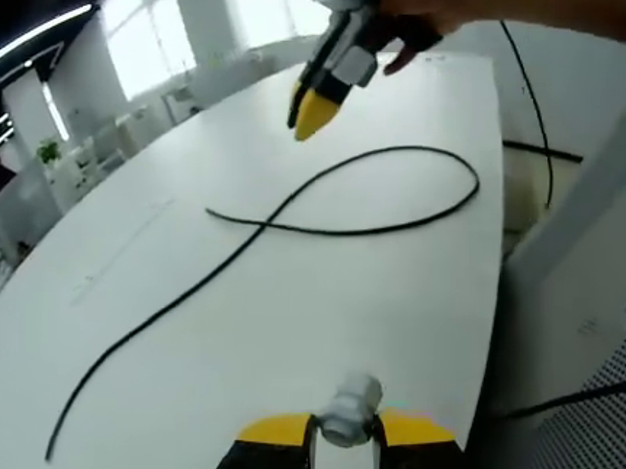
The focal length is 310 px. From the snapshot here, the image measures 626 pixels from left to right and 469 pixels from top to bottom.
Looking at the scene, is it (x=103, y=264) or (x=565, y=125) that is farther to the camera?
(x=565, y=125)

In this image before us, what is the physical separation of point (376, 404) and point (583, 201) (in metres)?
0.23

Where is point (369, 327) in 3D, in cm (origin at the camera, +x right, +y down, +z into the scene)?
(4.9, 8.1, 25.7)

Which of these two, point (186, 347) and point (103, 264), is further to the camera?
point (103, 264)

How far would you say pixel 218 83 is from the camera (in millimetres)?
1395

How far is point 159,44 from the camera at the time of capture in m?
2.56

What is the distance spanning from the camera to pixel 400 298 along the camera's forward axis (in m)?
0.27

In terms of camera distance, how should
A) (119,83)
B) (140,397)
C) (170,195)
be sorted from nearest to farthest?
(140,397)
(170,195)
(119,83)

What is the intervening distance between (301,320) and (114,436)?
23.7 centimetres

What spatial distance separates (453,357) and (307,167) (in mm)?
394

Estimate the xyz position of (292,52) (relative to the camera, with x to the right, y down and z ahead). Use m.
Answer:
(-0.193, -1.460, 2.156)

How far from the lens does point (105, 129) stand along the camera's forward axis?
7.002 ft

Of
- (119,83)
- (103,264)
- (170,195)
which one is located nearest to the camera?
(103,264)

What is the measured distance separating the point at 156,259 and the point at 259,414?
30.4cm

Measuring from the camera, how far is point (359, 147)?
0.55 meters

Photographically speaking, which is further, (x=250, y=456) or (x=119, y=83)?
(x=119, y=83)

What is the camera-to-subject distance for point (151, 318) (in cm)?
32.4

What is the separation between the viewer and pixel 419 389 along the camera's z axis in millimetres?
202

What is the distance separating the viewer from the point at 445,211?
35.0cm

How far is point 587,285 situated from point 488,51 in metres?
2.13

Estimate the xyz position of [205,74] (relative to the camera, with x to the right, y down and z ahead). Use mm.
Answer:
(-557, -826, 1356)

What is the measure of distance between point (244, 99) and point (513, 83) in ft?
5.74

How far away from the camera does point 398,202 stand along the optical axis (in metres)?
0.39
